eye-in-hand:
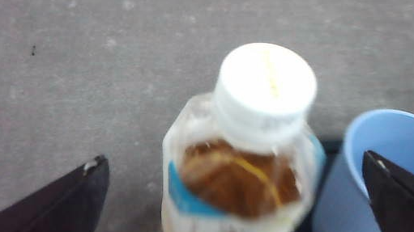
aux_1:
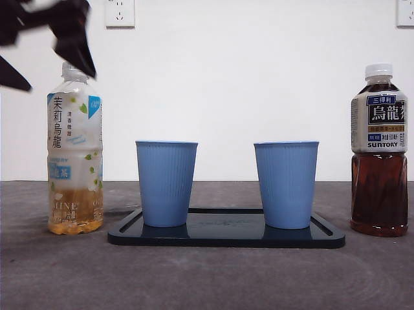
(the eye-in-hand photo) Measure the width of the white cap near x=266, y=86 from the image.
3.2 cm
